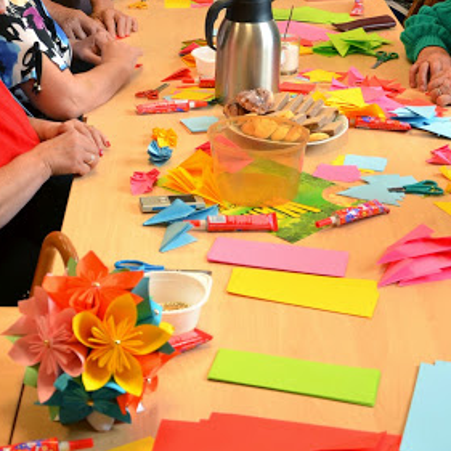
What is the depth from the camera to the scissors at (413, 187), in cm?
175.5
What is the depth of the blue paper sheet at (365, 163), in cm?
188.7
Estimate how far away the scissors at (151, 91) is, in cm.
231.6
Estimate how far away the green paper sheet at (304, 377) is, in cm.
124.4
